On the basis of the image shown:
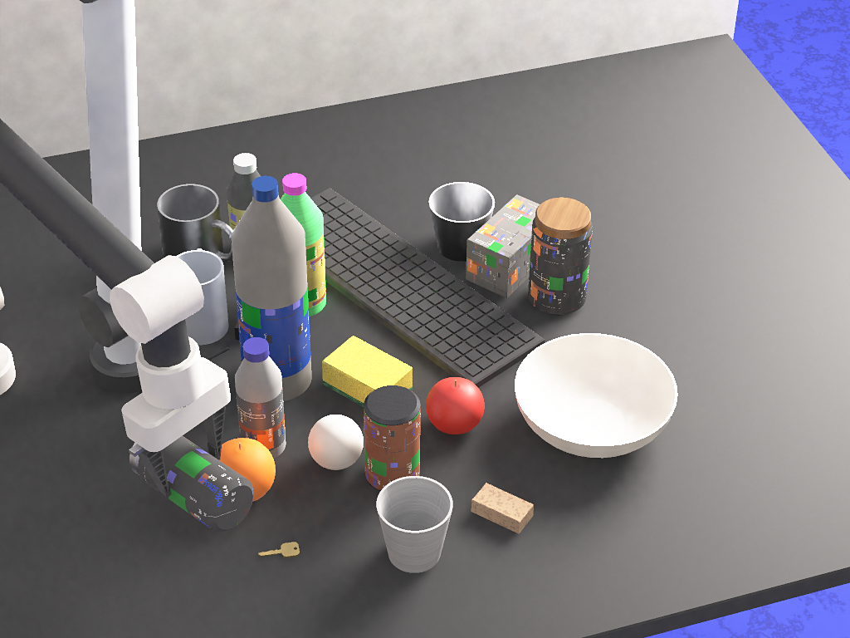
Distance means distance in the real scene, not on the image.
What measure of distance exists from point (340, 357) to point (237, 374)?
18.5cm

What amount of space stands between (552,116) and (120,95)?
0.94 meters

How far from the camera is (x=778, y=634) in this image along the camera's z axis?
3.04 meters

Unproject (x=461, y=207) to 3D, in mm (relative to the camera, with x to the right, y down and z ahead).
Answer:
(51, -155, 2475)

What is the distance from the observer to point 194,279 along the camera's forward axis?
178.9cm

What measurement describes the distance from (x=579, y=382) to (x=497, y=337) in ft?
0.43

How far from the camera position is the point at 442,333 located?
231.7 cm

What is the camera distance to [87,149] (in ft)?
8.66

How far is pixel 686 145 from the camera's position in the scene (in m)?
2.66

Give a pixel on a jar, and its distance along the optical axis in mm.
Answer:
[202,485], 1907 mm

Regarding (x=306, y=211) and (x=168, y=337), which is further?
(x=306, y=211)

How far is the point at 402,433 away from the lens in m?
2.06

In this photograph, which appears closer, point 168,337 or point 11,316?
point 168,337

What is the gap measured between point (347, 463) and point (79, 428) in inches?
13.65

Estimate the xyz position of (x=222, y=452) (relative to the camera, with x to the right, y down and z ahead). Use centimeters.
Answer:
(-23.8, 15.6, 208.5)

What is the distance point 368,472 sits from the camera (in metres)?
2.12

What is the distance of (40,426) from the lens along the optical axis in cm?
220.8

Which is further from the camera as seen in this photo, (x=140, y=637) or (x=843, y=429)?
(x=843, y=429)
